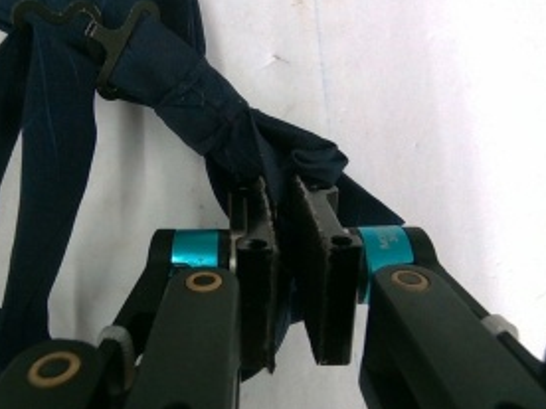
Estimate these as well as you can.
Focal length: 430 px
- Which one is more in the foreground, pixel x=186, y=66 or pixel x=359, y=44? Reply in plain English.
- Pixel x=186, y=66, by the look of it.
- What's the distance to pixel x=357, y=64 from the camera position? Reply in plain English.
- About 12.9 centimeters.
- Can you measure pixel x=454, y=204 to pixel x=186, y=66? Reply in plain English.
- Roughly 8.7 centimeters in a straight line.
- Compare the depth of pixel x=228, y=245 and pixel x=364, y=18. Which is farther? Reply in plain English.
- My answer is pixel x=364, y=18.
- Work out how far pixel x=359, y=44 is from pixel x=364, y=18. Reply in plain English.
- Approximately 0.9 centimeters.
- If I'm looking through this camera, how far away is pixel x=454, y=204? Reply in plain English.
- Approximately 13.0 centimeters.
